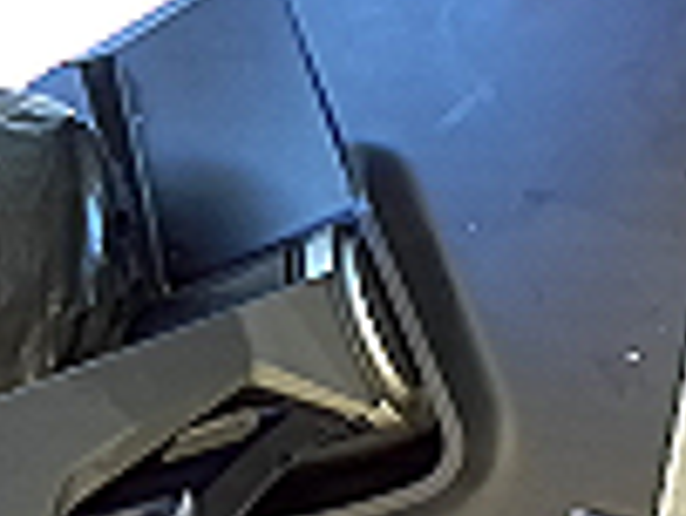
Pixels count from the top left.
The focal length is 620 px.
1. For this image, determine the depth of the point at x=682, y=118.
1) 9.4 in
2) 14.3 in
2) 14.3 in
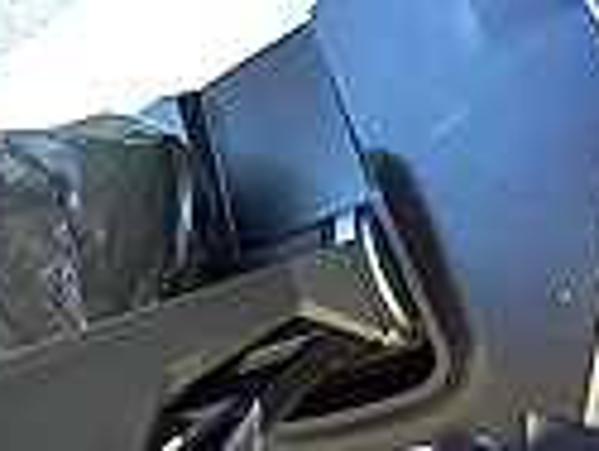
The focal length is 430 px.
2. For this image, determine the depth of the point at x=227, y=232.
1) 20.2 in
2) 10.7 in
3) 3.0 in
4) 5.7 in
1) 20.2 in
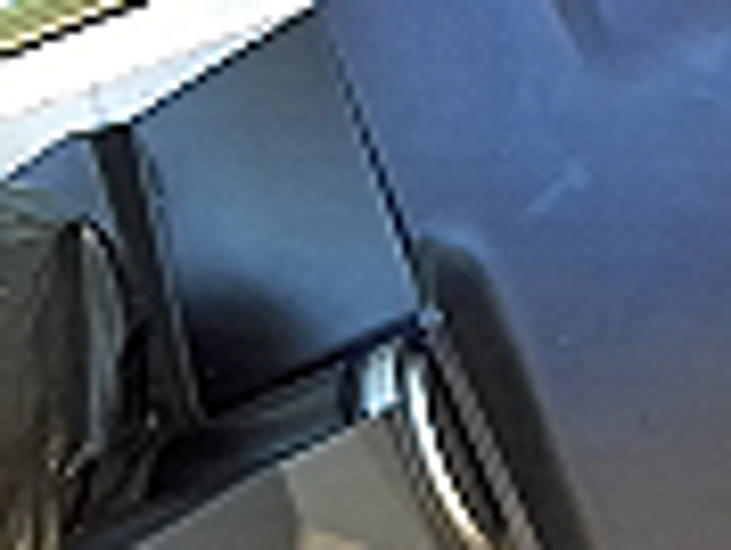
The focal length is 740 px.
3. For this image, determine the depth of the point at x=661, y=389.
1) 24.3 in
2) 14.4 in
2) 14.4 in
